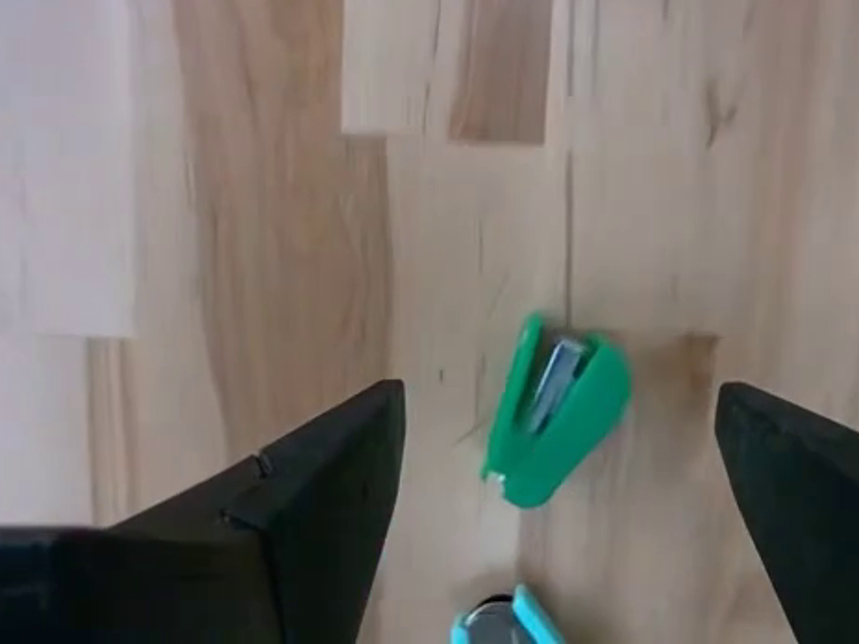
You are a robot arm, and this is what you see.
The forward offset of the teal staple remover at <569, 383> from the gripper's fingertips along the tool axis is 3.1 centimetres.
